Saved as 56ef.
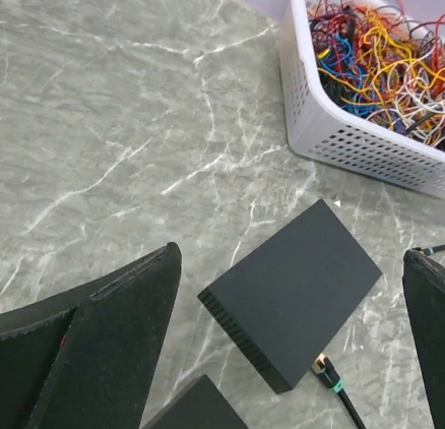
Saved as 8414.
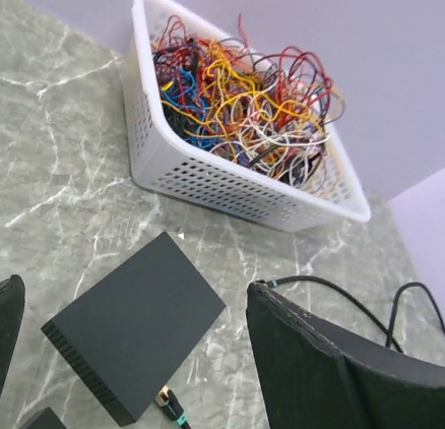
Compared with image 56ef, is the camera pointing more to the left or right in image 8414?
right
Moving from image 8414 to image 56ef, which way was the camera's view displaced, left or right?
left
